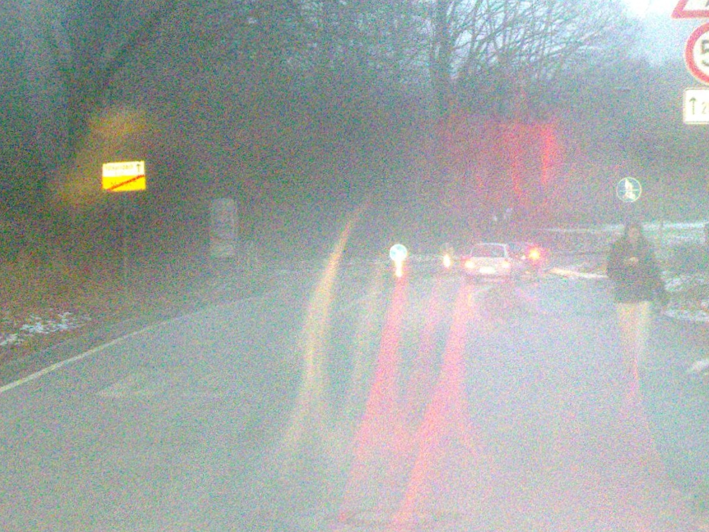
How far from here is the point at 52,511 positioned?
13.1m

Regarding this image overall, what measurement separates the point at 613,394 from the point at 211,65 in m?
25.6

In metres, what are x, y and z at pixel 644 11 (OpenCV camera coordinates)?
(2.63, -2.29, 20.01)

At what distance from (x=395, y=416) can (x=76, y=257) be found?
2618 centimetres

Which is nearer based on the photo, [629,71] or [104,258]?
[629,71]

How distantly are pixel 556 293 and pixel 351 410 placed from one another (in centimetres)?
217

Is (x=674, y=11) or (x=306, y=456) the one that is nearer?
(x=306, y=456)

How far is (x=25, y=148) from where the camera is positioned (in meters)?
42.3

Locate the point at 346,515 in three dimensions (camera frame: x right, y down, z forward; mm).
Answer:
(-49, 1410, 12589)

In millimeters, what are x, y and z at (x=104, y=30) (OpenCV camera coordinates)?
(-4778, -4487, 42450)

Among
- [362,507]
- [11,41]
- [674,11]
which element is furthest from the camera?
[11,41]

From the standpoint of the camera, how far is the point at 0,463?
52.2 ft

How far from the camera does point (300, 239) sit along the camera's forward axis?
148 feet

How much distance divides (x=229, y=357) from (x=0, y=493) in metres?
31.2

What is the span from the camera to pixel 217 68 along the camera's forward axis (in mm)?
44790

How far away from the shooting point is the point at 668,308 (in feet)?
75.4

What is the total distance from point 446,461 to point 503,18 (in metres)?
5.70

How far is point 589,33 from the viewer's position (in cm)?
2016

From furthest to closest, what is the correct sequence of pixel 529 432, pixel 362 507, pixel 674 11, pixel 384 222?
pixel 384 222
pixel 674 11
pixel 529 432
pixel 362 507

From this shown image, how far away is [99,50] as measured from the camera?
42.4 m

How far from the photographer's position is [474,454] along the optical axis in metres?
16.0

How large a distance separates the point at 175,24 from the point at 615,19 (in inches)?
936

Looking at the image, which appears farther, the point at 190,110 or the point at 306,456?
the point at 190,110
